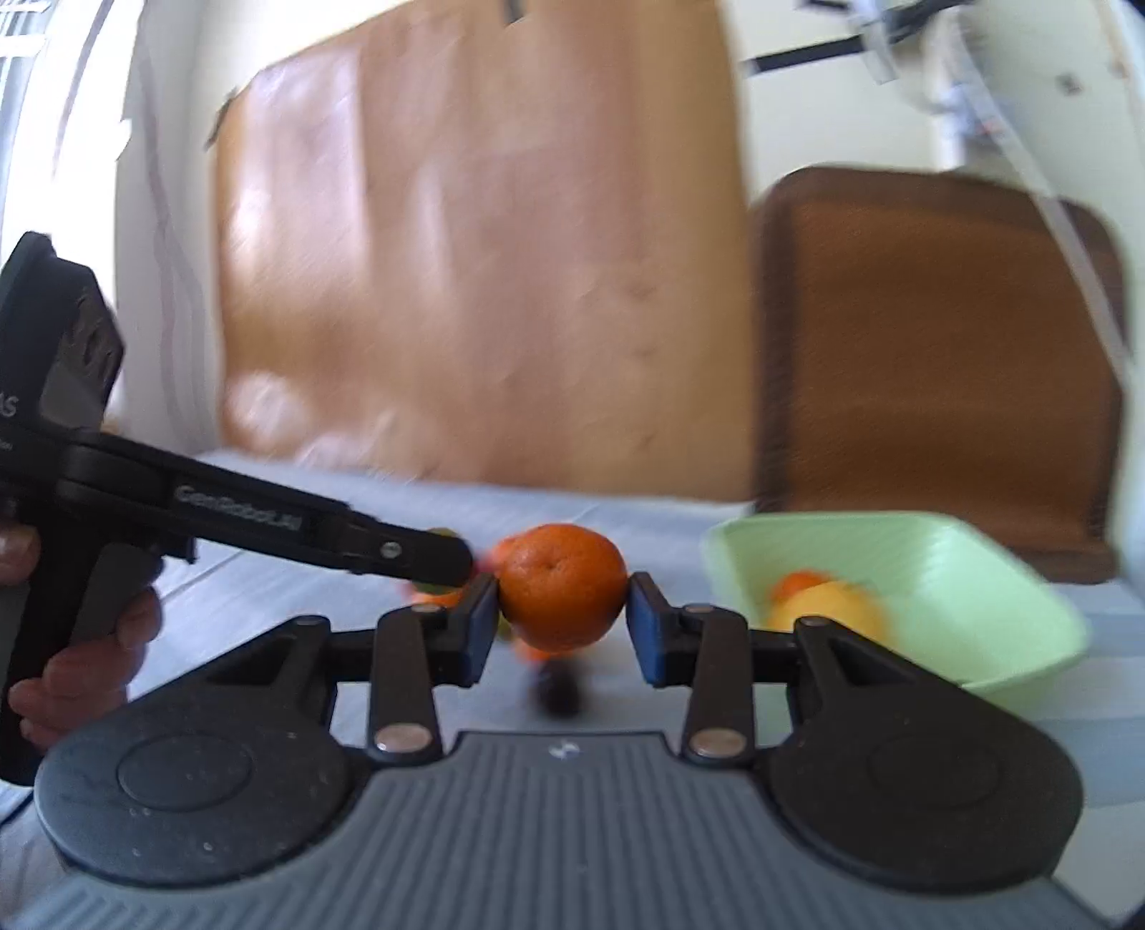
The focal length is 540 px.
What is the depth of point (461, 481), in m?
0.584
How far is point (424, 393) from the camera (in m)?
0.578
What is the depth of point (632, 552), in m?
0.394
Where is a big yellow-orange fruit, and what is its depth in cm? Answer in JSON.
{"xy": [562, 576], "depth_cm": 12.8}
